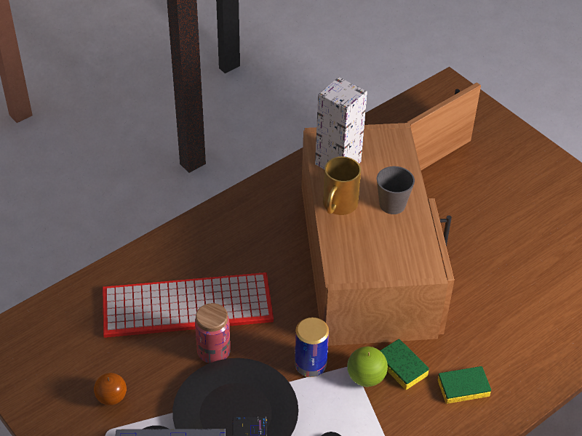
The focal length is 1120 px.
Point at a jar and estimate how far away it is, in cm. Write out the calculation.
Pixel: (212, 333)
Endpoints: (195, 334), (229, 331)
Apparent span = √((229 - 195)² + (334 - 331)²) = 34 px
Real span ≈ 6.7 cm
Depth = focal length × real span / apparent span = 1120 × 6.7 / 34 = 220.7 cm
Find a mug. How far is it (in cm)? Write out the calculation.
Pixel: (341, 185)
Endpoints: (340, 214), (343, 156)
Apparent span = √((343 - 340)² + (214 - 156)²) = 58 px
Real span ≈ 12.1 cm
Depth = focal length × real span / apparent span = 1120 × 12.1 / 58 = 233.7 cm
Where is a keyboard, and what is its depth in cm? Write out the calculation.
Pixel: (183, 304)
Endpoints: (103, 312), (270, 297)
Apparent span = √((270 - 103)² + (312 - 297)²) = 168 px
Real span ≈ 35.6 cm
Depth = focal length × real span / apparent span = 1120 × 35.6 / 168 = 237.3 cm
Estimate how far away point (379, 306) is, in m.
2.26
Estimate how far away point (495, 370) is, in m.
2.30
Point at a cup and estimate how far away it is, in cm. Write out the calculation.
Pixel: (394, 189)
Endpoints: (395, 166), (395, 214)
Apparent span = 214 - 166 = 48 px
Real span ≈ 9.9 cm
Depth = focal length × real span / apparent span = 1120 × 9.9 / 48 = 231.0 cm
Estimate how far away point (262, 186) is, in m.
2.65
